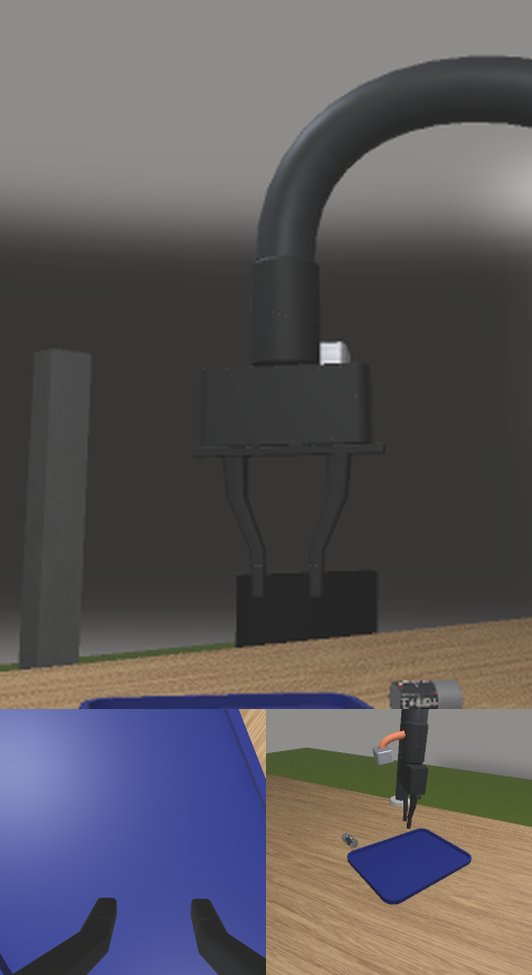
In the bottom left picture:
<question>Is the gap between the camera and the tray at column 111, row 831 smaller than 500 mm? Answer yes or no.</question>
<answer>yes</answer>
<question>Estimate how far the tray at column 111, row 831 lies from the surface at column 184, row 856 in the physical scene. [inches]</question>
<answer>2.0</answer>
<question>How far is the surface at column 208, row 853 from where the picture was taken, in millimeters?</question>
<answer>251</answer>
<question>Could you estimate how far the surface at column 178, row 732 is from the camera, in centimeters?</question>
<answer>23.5</answer>
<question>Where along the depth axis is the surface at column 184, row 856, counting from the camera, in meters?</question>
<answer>0.252</answer>
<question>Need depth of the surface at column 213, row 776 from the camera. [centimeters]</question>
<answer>24.0</answer>
